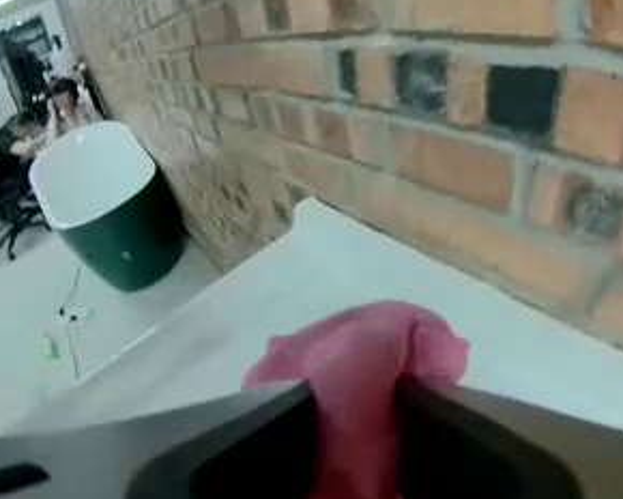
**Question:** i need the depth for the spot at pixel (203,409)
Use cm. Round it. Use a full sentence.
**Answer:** Relative to the camera, the spot at pixel (203,409) sits at a depth of 9 cm.

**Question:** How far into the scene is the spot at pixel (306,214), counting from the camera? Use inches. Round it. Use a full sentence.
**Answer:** The spot at pixel (306,214) sits 17 in from the camera.

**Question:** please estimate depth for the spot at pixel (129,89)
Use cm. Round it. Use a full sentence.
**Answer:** The spot at pixel (129,89) has a depth from the camera of 119 cm.

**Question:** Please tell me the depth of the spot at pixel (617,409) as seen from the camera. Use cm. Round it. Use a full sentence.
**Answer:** The spot at pixel (617,409) sits 17 cm from the camera.

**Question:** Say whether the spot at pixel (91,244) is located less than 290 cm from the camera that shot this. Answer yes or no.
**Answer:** yes

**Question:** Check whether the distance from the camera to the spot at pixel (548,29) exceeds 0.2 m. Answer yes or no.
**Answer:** no

